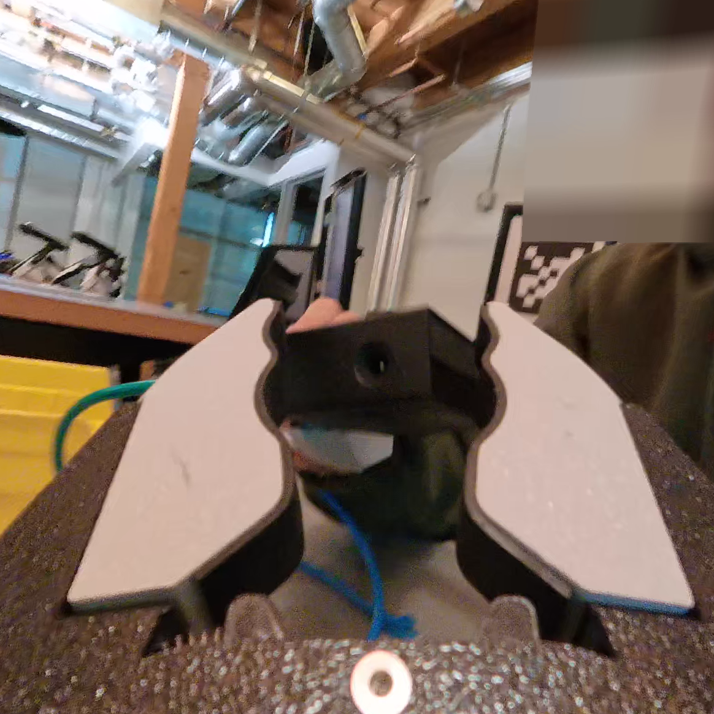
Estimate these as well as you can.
Tell me how far into the scene the surface at (x=352, y=411) sits, measured from the camera.
Answer: About 14.0 cm.
How far is the surface at (x=452, y=202) away from the surface at (x=407, y=603)?
Answer: About 388.9 cm.
How much extra depth does the surface at (x=452, y=202) have over the surface at (x=407, y=603)?
Answer: About 354.1 cm.
How distant is the surface at (x=372, y=46) from the surface at (x=352, y=411)?
Answer: About 456.9 cm.
Range to the surface at (x=446, y=167)?
Answer: About 404.1 cm.
